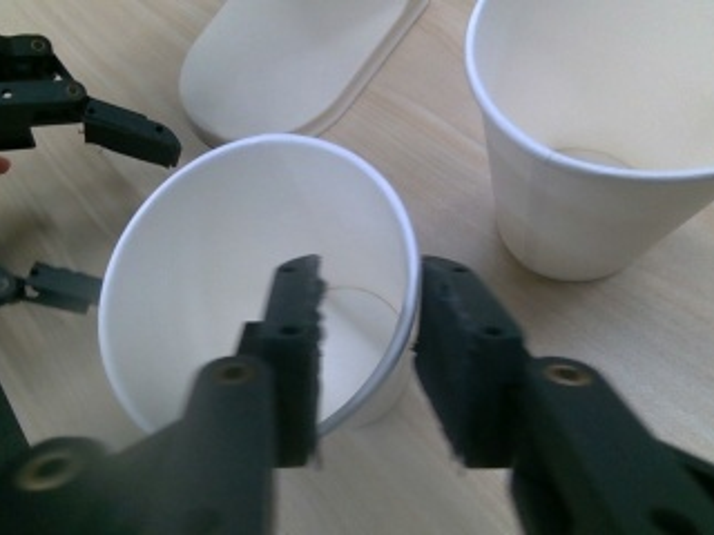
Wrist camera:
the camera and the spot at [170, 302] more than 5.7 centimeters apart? yes
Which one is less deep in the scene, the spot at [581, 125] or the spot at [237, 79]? Between the spot at [581, 125] and the spot at [237, 79], the lens is nearest to the spot at [581, 125].
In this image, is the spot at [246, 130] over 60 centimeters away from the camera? no
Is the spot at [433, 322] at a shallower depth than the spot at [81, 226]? yes
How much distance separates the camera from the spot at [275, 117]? The spot at [275, 117] has a depth from the camera of 22.8 centimeters.
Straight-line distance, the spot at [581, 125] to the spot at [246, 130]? Between the spot at [581, 125] and the spot at [246, 130], the distance is 14.4 centimeters.
